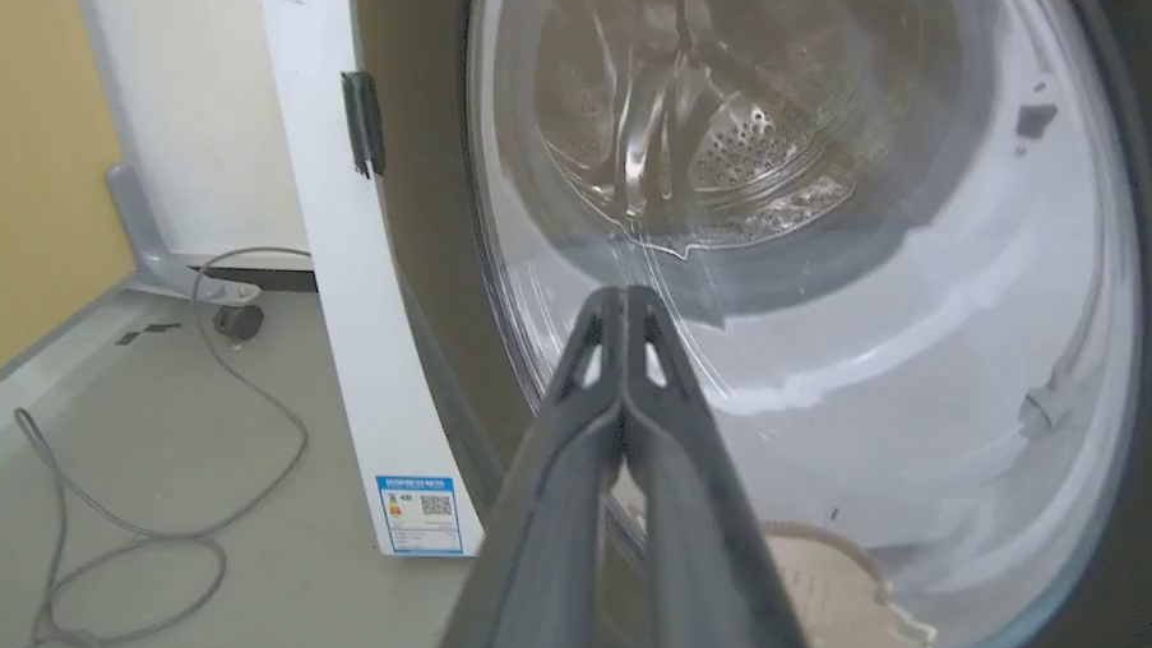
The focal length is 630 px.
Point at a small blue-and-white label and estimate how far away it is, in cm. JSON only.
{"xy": [421, 515], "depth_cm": 58.5}
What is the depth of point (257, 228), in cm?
102.3
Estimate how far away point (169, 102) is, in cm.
91.4
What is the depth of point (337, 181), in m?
0.419
